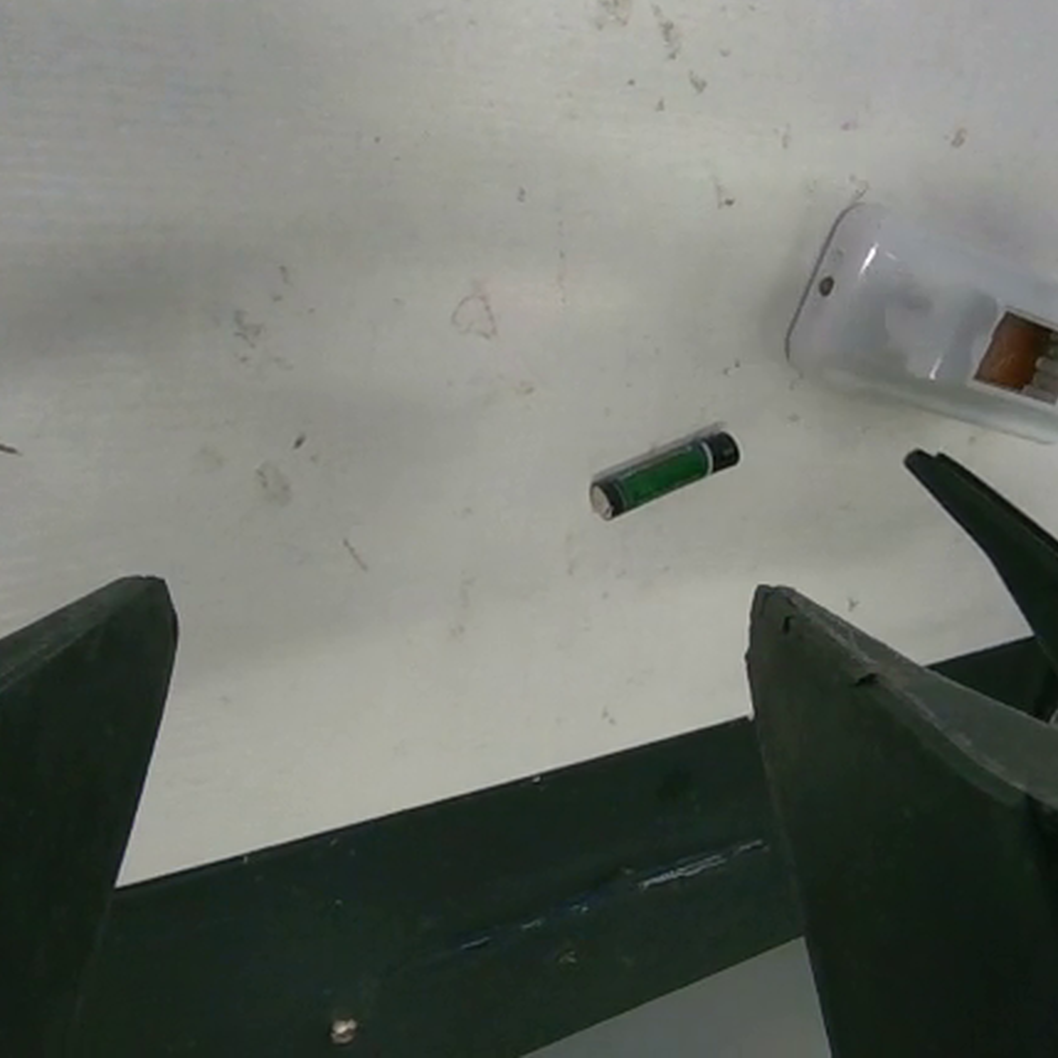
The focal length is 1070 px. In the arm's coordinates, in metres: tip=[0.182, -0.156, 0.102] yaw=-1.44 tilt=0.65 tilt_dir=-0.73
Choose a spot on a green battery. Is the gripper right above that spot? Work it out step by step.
Green battery: pixel (672, 467)
Going straight down, the gripper lands at: (245, 376)
Offset right in the image ≈ 0.110 m
Offset up in the image ≈ -0.045 m
Image right, in the arm's axes = (cos(yaw), sin(yaw)) = (cos(-1.44), sin(-1.44)) = (0.130, -0.991)
Image up, in the arm's axes = (-sin(yaw), cos(yaw)) = (0.991, 0.130)
Move = offset right · image right + offset up · image up = 0.110 · (0.130, -0.991) + (-0.045) · (0.991, 0.130) = (-0.030, -0.115) m
New position = tip + move = (0.182, -0.156) + (-0.030, -0.115) = (0.152, -0.271) m
Distance to move = √((-0.030)² + (-0.115)²) = 0.119 m
Lined up (within 0.02 m)? 0.119 ≥ 0.02, so no
